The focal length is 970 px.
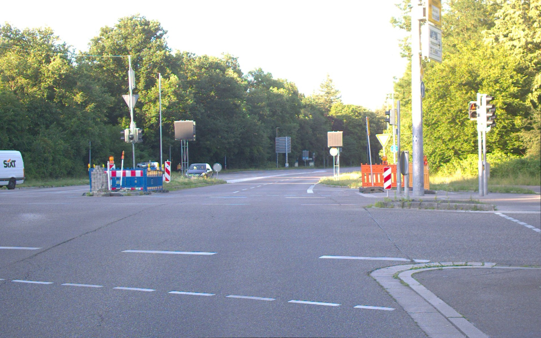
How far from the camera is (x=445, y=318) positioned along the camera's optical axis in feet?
29.0

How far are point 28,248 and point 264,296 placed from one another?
6.47 metres

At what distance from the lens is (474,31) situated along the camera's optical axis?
77.5 metres

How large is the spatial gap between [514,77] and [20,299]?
2127 inches

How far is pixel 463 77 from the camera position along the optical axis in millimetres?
60185

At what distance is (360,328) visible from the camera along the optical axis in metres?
8.29

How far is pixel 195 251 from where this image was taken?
14.3 metres

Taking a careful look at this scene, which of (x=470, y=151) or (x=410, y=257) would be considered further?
(x=470, y=151)

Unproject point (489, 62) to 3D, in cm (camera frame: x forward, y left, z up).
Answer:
(6161, -1409, 656)

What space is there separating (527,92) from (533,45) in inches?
254

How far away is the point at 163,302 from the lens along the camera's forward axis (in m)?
9.70

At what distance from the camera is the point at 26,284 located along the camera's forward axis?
1110cm

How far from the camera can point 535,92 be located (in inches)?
2439

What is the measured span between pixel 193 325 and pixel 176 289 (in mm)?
2105

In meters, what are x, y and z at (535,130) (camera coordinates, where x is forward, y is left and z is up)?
(62.95, -17.41, 2.29)

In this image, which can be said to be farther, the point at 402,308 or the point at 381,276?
the point at 381,276

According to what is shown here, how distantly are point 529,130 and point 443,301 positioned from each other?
55.7 m

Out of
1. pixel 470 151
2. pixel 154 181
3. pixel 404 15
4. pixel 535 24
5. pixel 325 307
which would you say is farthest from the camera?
pixel 404 15

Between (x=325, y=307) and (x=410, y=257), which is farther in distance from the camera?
(x=410, y=257)

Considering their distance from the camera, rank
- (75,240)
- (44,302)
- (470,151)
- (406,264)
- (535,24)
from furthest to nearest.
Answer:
1. (535,24)
2. (470,151)
3. (75,240)
4. (406,264)
5. (44,302)

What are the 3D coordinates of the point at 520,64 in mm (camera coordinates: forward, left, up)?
(61554, -16083, 6425)

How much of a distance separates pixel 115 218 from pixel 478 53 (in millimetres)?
47564

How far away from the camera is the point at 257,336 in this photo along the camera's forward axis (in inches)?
312
